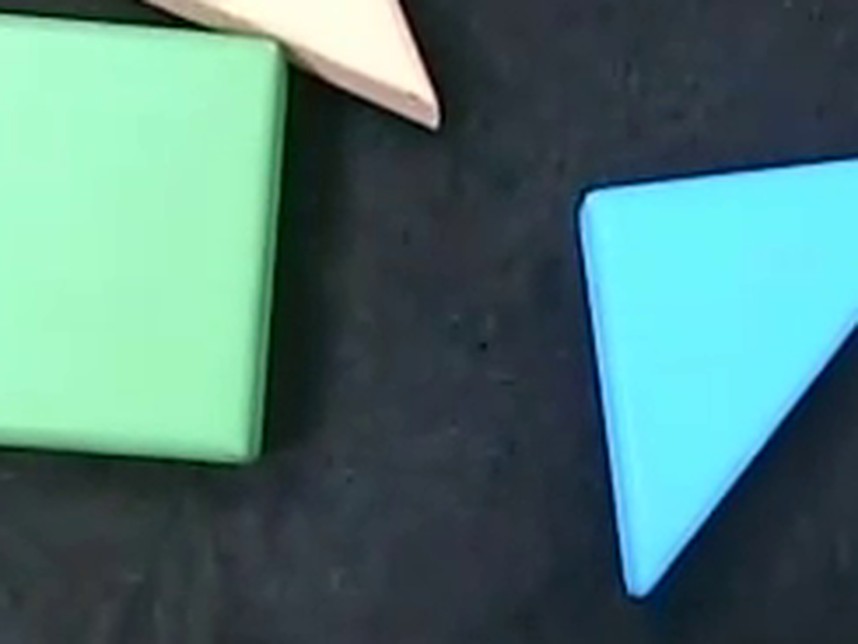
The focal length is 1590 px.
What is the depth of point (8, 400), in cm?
13.5
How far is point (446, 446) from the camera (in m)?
0.14
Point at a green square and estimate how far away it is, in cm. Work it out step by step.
Position in the image: (57, 222)
Edges: (38, 445), (70, 22)
Span in the image = √((70 − 38)² + (445 − 22)²) = 424 px
Actual span ≈ 3.6 cm
Distance = focal length × actual span ÷ span in the image = 1590 × 3.6 ÷ 424 = 13.5 cm
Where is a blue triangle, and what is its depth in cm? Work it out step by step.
Position in the image: (733, 278)
Edges: (584, 199), (814, 378)
Span in the image = √((814 − 584)² + (378 − 199)²) = 291 px
Actual span ≈ 2.5 cm
Distance = focal length × actual span ÷ span in the image = 1590 × 2.5 ÷ 291 = 13.7 cm
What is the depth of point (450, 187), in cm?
14.2
